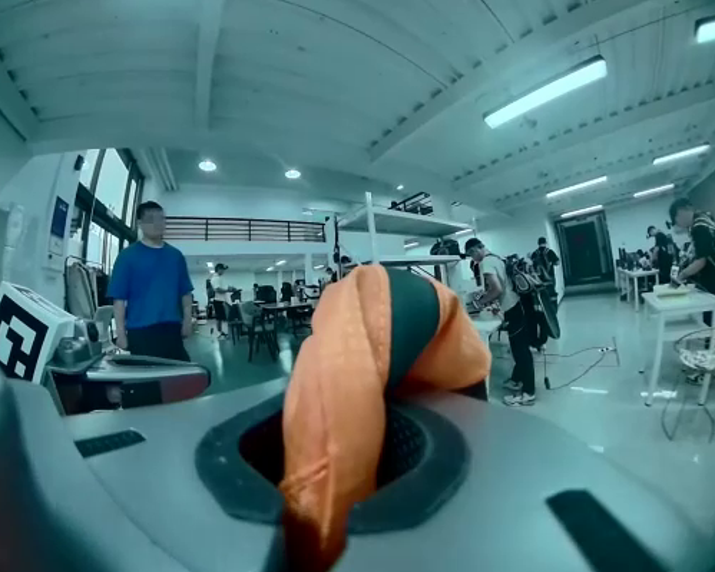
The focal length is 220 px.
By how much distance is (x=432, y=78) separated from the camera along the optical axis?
1.35m

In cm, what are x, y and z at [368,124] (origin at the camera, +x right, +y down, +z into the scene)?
(15.6, -172.6, 194.8)

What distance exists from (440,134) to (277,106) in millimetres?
1898

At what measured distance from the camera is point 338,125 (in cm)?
192.8

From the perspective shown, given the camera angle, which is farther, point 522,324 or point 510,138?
point 510,138

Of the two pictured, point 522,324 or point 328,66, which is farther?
point 522,324

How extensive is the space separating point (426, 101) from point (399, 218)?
1.23 metres

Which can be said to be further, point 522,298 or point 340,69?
point 522,298

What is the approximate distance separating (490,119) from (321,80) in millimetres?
1529

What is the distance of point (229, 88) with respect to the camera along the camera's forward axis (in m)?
1.17

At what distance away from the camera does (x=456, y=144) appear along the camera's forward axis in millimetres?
2402

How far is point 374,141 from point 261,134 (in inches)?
52.06

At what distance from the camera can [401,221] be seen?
2.18 metres

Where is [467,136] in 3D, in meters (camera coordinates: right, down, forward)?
(1.445, -1.843, 2.231)

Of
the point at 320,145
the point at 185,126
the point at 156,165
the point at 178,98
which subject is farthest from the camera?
the point at 156,165

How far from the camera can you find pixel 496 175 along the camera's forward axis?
297.1 centimetres

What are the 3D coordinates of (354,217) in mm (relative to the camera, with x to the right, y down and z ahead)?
(-21, -655, 1984)

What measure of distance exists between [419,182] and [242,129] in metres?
2.54

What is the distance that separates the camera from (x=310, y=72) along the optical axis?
1210mm

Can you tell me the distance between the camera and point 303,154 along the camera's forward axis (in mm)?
2010

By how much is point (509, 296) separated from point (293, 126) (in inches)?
103.53

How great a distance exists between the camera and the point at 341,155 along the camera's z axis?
2275 millimetres

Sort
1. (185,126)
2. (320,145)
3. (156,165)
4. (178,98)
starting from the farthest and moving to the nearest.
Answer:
1. (156,165)
2. (320,145)
3. (185,126)
4. (178,98)
